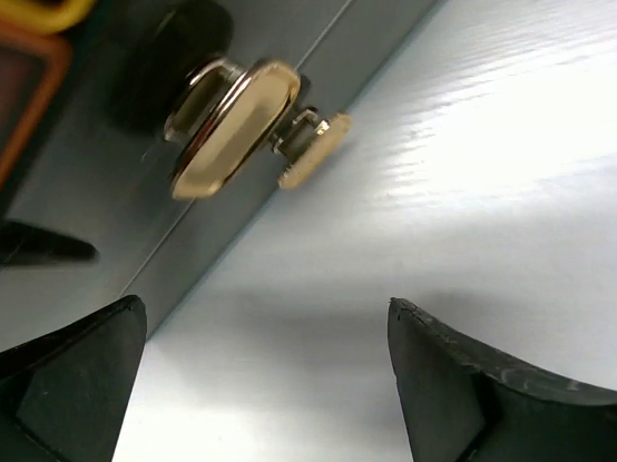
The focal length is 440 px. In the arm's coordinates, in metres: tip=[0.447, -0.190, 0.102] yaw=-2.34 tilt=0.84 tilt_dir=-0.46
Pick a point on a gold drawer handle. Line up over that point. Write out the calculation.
Gold drawer handle: pixel (233, 126)
Going straight down, the gripper lands at: (323, 274)
Error right in the image ~ 0.003 m
Error up in the image ~ 0.054 m
Image right, in the arm's axes = (cos(yaw), sin(yaw)) = (cos(-2.34), sin(-2.34)) = (-0.696, -0.718)
Image up, in the arm's axes = (-sin(yaw), cos(yaw)) = (0.718, -0.696)
Move = error right * image right + error up * image up = 0.003 * (-0.696, -0.718) + 0.054 * (0.718, -0.696) = (0.037, -0.040) m
Target = tip + move = (0.447, -0.190) + (0.037, -0.040) = (0.484, -0.230) m
Distance to move = sqrt(0.037**2 + (-0.040)**2) = 0.054 m
Already lined up (within 0.02 m)? 0.054 >= 0.02, so no
